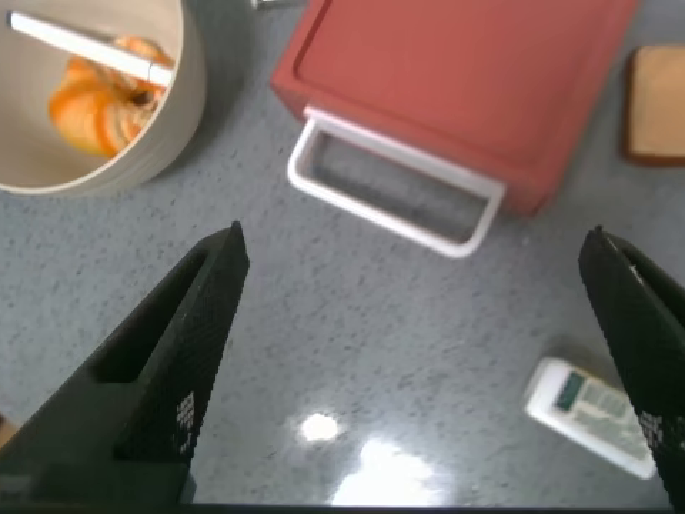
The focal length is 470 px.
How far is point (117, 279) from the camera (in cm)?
39.7
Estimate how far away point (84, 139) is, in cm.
36.7
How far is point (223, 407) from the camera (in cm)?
36.7
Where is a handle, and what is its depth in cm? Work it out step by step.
Pixel: (326, 123)
Opposite edges: (295, 146), (489, 225)
Size in the image = √((489 - 295)² + (225 - 146)²) = 209 px
Physical size ≈ 14.9 cm
Distance = focal length · physical size / size in the image = 470 · 14.9 / 209 = 33.5 cm
